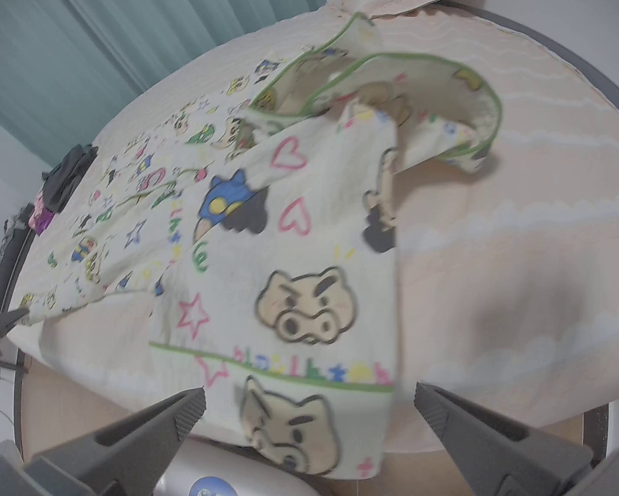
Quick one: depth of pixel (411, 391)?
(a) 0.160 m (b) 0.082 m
(b)
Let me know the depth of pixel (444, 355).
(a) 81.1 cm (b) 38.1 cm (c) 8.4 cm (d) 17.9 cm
(c)
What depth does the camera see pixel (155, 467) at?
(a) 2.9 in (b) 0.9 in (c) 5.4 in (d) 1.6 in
(d)
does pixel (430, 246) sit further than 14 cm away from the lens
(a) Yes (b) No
(b)
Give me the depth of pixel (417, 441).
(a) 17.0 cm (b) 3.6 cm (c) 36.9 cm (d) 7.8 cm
(d)
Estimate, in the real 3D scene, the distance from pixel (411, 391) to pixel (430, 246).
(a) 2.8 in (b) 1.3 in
(a)
